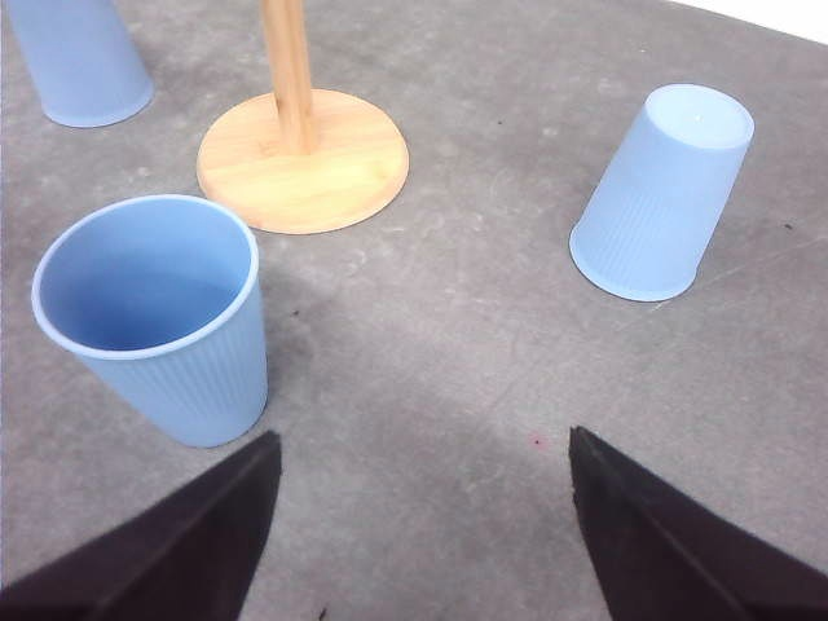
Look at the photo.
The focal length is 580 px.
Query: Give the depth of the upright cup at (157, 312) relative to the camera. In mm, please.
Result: The upright cup at (157, 312) sits about 289 millimeters away.
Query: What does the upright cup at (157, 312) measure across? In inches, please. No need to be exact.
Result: About 4 inches, judging by the image.
